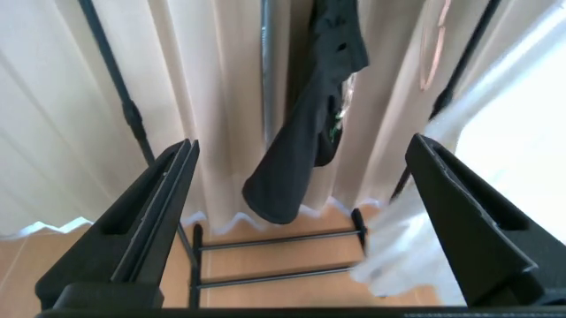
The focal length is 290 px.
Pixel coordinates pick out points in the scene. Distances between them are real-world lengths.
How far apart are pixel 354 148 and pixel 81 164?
102.3cm

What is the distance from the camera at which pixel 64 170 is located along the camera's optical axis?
41.11 inches

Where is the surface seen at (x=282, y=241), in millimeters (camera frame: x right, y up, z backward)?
(7, -384, -1320)

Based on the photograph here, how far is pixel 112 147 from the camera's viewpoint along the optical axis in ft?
3.24

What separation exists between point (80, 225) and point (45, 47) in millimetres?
919

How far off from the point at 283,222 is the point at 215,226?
2.604 ft

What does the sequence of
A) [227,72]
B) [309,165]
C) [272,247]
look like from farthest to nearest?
[272,247], [227,72], [309,165]

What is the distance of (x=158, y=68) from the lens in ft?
2.58

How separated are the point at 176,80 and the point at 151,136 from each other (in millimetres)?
250

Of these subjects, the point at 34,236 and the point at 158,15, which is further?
the point at 34,236

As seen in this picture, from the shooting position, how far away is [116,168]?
1.06 metres

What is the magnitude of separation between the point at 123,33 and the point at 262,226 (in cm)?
97.1

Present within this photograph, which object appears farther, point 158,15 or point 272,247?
point 272,247

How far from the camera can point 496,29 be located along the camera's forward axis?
0.80 m

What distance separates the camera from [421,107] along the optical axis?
3.371ft

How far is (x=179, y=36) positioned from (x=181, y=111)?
24.6 cm

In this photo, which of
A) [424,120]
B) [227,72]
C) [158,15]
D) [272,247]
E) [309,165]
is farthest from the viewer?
[272,247]

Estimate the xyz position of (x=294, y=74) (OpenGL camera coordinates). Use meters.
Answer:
(0.039, 0.231, -0.801)

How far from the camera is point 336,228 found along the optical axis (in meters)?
1.38

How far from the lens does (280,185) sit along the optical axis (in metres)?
0.54

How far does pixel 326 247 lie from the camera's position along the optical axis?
1311mm

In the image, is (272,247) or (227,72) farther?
(272,247)

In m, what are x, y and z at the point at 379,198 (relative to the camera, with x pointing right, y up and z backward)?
(0.491, -0.201, -1.431)
